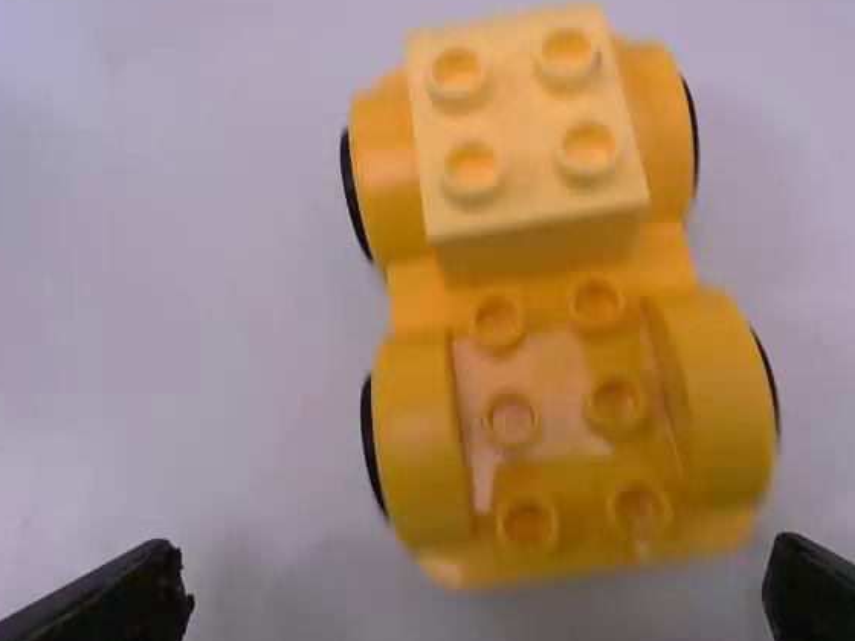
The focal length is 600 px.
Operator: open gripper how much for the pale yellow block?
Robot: Somewhere near 3.2 centimeters.
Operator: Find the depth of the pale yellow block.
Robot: 8.7 centimeters or so.
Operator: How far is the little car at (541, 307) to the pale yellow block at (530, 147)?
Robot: roughly 2.5 centimeters
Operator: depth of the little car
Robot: Approximately 9.7 centimeters.
